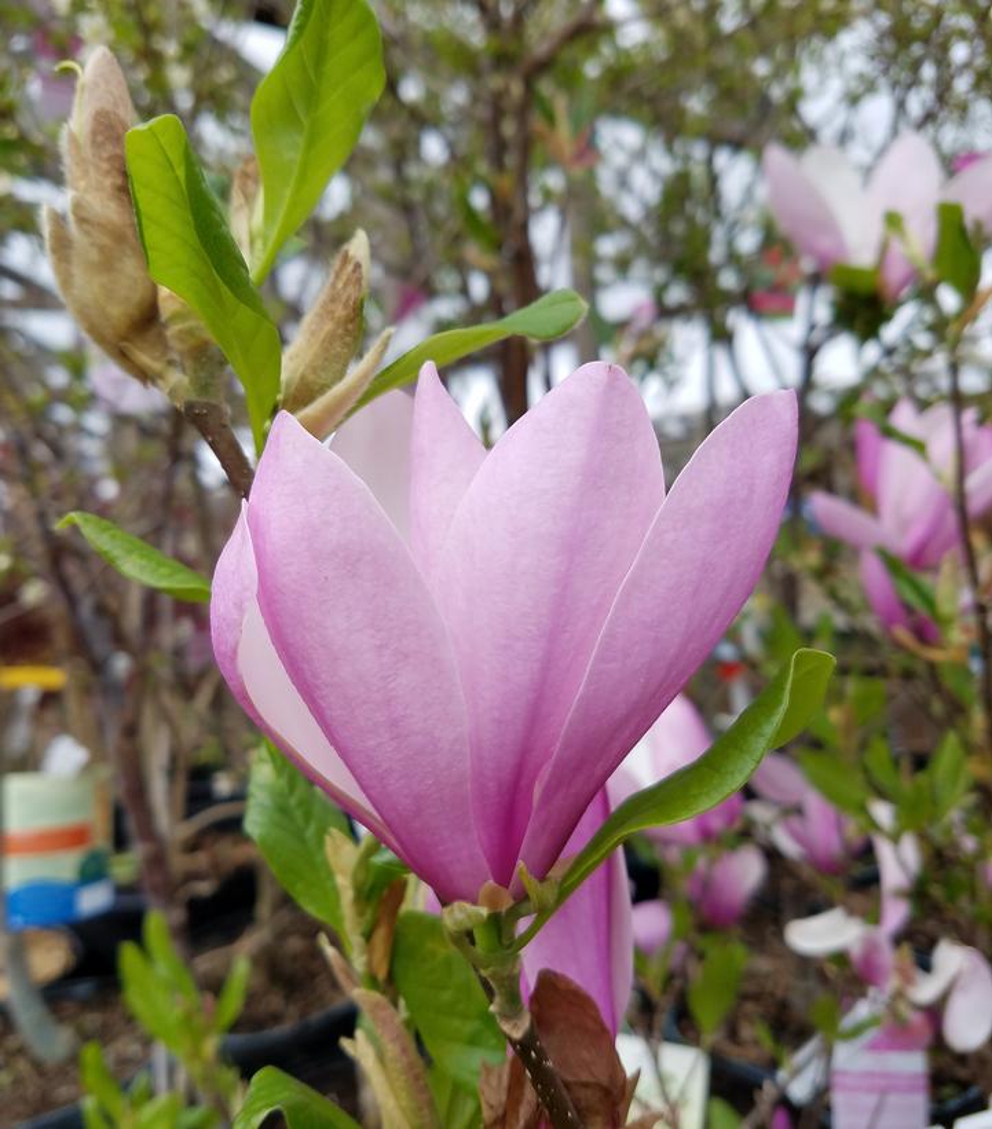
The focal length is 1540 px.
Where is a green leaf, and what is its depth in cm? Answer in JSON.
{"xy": [202, 257], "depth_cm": 25.8}
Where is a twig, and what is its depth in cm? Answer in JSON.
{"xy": [544, 1077], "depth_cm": 24.9}
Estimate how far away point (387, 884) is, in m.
0.308
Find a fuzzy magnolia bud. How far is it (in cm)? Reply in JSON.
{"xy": [105, 228], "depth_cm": 27.7}
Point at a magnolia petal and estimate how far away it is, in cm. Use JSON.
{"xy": [542, 582], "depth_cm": 23.5}
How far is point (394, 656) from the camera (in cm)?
23.1
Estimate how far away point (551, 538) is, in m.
0.234
